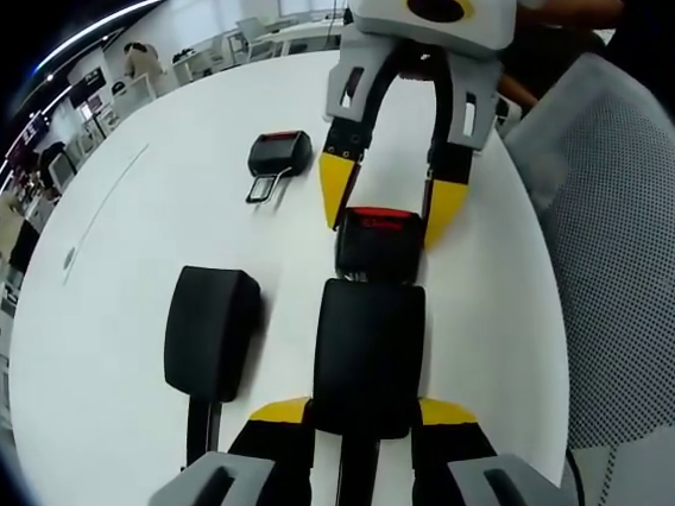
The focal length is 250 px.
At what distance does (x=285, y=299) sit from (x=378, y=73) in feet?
0.501

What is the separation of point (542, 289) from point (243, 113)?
41.3 centimetres

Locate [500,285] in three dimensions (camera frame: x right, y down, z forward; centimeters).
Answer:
(11.4, 2.1, 14.8)

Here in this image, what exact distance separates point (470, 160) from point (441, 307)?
0.304 feet

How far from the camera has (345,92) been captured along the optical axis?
5.16 inches

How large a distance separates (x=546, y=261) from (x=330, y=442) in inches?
8.11

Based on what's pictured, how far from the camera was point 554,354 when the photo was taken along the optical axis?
11.6 centimetres

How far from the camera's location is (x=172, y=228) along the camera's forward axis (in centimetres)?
20.2

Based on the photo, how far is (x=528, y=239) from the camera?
0.166m

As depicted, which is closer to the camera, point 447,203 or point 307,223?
point 447,203

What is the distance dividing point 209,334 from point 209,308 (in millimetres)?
15

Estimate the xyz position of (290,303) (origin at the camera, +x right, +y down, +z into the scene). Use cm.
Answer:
(-3.0, 3.1, 15.5)

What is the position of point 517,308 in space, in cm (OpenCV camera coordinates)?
(12.3, 3.6, 13.8)

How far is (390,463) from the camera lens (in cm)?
9.9

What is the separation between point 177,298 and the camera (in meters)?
0.128

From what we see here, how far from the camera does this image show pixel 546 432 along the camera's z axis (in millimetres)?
88

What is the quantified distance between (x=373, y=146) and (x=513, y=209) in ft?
0.481

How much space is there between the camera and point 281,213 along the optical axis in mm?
195

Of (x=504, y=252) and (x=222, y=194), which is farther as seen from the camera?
(x=222, y=194)

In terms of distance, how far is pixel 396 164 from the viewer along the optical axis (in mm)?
217

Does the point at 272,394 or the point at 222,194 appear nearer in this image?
the point at 272,394
